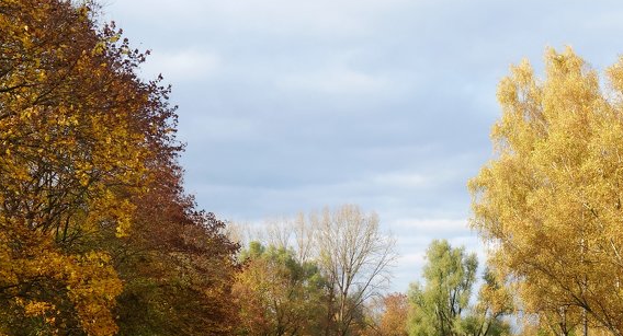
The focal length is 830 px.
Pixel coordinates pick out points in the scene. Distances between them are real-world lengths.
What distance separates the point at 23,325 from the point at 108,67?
5.77 meters

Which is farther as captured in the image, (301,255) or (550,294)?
(301,255)

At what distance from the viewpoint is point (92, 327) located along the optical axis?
42.9 ft

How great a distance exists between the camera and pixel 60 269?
12.4 m

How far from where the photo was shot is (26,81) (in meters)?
12.0

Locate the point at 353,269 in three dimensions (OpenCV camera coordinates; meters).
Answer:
(3.61, 8.63, 69.96)

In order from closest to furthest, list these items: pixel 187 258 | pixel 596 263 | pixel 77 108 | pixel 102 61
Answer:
pixel 77 108 → pixel 102 61 → pixel 187 258 → pixel 596 263

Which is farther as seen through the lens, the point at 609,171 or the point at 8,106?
the point at 609,171

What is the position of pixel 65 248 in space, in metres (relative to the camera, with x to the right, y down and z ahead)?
(-5.00, 1.69, 17.65)

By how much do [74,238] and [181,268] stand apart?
349 cm

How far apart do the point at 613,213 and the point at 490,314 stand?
40.1 metres

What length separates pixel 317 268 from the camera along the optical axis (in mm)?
70037

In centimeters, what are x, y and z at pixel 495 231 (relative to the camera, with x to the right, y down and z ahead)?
(741, 256, 3296)

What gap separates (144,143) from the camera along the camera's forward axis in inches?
609

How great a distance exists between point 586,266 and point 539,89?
9277 mm

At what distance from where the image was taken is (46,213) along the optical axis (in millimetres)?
19667

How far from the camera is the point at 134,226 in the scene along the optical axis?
64.9 feet

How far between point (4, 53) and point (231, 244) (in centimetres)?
1586

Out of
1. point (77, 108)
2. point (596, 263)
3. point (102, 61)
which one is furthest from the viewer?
point (596, 263)

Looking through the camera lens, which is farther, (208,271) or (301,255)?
(301,255)

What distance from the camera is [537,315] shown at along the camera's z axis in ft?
104

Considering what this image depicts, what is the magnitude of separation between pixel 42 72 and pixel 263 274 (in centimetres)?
5384

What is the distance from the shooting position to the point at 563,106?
31.4m
